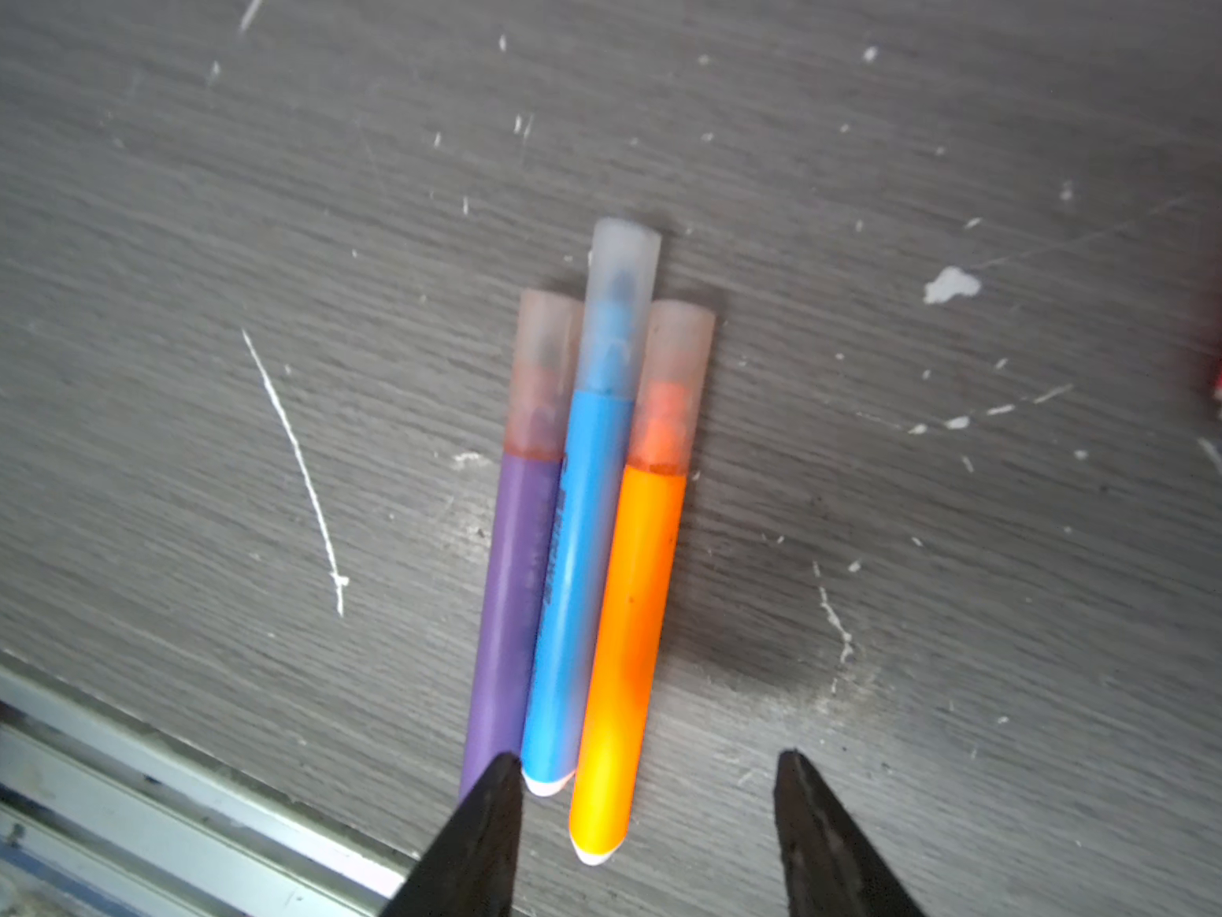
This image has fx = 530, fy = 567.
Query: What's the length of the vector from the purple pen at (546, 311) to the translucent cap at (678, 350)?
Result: 3.1 cm
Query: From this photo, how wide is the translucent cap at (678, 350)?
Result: 1.4 cm
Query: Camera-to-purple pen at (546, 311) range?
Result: 11.8 cm
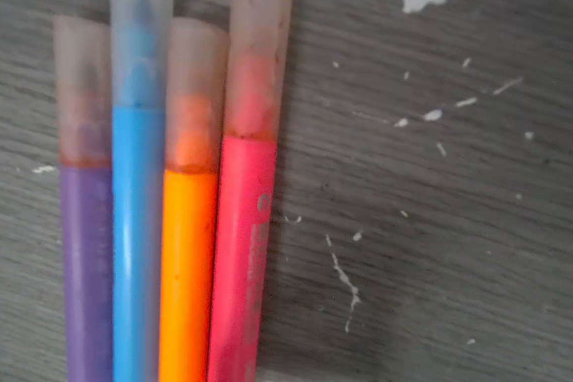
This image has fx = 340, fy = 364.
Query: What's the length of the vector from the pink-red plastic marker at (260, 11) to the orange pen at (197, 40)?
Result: 1.7 cm
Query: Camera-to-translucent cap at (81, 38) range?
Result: 8.6 cm
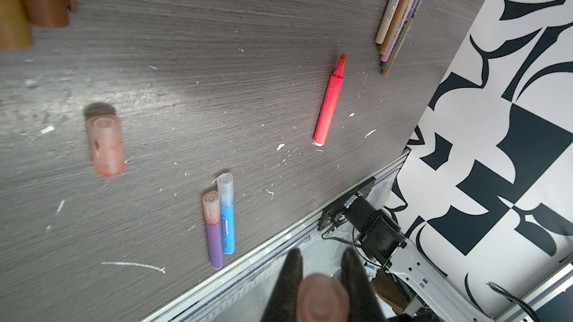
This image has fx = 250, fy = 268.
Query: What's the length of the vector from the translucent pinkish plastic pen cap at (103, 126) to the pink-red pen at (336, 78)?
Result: 20.4 cm
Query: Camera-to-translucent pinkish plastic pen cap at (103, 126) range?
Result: 14.8 cm
